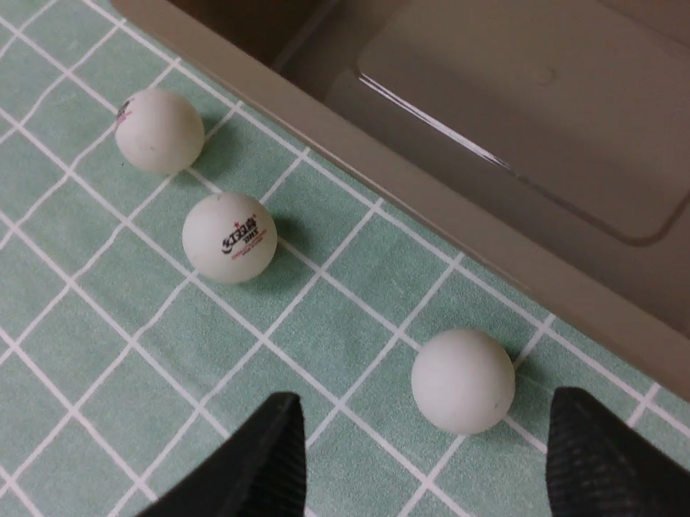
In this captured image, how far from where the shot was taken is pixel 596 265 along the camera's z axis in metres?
0.268

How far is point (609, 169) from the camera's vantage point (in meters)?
0.281

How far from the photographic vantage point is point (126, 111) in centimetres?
30.8

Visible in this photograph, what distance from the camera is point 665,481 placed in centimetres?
7.9

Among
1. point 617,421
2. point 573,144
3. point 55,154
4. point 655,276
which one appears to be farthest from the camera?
point 55,154

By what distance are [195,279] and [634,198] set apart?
202 millimetres

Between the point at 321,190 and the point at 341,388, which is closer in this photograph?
the point at 341,388

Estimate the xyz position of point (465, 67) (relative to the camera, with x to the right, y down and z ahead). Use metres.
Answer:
(0.059, -0.094, 0.318)

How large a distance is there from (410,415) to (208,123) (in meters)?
0.183

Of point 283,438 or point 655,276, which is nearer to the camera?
point 283,438

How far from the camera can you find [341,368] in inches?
11.09

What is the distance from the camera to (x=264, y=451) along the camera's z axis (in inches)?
3.70

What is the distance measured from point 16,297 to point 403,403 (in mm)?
199

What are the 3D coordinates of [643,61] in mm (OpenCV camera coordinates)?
(139, -92, 296)

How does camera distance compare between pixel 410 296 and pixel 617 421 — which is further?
pixel 410 296

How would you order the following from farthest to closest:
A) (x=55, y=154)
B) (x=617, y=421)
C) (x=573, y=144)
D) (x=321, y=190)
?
(x=55, y=154) → (x=321, y=190) → (x=573, y=144) → (x=617, y=421)

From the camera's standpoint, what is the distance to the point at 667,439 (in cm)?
24.0

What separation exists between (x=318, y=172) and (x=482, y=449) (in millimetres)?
151

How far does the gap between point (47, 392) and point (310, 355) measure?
12.5 centimetres

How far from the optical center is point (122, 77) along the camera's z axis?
37.0 centimetres

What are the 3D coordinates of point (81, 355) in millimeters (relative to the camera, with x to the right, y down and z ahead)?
(-121, 45, 315)

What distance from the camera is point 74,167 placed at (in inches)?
13.99

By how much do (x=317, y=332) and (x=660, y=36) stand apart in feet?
0.693
